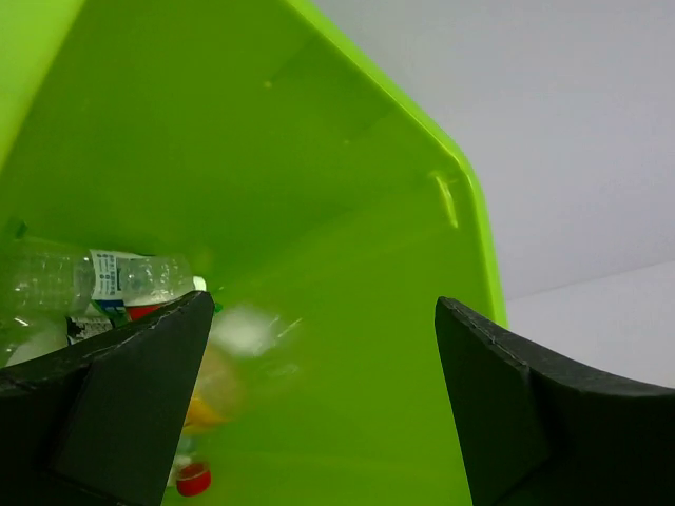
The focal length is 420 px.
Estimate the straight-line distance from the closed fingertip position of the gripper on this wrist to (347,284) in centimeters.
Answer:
23.4

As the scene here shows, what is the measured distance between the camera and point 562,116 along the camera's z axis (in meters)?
0.466

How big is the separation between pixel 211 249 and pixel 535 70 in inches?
14.89

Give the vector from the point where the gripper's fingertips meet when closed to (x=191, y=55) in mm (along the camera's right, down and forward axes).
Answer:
(-77, -131, 84)

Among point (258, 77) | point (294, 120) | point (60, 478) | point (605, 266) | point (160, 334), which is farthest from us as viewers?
point (605, 266)

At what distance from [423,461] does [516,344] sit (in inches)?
8.52

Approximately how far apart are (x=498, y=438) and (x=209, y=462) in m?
0.411

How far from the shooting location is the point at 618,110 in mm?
455

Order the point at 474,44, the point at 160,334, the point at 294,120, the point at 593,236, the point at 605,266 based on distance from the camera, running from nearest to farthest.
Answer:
the point at 160,334 < the point at 294,120 < the point at 474,44 < the point at 593,236 < the point at 605,266

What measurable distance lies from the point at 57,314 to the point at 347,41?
35.0cm

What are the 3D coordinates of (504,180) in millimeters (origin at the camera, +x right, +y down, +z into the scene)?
(232, -106, 572)

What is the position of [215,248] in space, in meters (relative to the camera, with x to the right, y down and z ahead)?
(-0.127, -0.009, 0.432)

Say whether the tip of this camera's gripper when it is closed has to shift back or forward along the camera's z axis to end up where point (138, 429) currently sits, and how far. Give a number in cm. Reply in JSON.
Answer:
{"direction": "back", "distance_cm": 5.1}

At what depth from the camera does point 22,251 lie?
0.381m

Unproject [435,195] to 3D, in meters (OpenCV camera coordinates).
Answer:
(0.080, -0.050, 0.338)

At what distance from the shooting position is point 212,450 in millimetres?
430

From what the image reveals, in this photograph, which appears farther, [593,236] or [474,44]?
[593,236]

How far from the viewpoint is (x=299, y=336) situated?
40.6 centimetres

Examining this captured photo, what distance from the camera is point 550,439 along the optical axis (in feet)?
0.224

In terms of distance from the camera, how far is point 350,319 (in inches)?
14.53

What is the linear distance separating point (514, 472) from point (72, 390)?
86 mm

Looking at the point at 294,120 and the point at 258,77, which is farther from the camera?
the point at 294,120

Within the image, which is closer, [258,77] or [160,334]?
[160,334]

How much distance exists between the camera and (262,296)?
462 mm

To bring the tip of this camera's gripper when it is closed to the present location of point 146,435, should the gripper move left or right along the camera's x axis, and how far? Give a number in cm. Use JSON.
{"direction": "left", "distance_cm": 4.2}

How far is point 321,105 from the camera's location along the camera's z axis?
0.892ft

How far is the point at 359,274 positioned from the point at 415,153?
0.121 m
